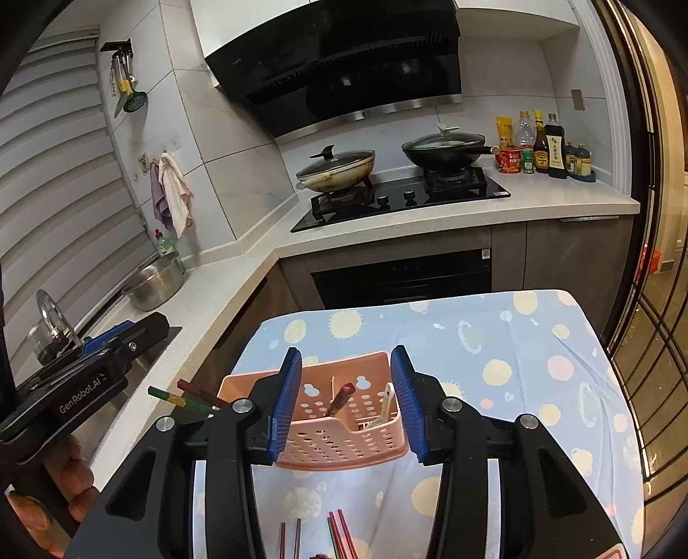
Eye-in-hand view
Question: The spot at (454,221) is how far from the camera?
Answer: 67.8 cm

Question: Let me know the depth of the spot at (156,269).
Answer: 85.5 cm

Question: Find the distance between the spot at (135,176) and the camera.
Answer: 77.9 cm

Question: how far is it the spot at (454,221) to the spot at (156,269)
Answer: 106.6 cm

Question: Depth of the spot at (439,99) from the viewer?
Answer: 87.0 cm

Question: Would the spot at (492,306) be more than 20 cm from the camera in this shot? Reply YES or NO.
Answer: YES

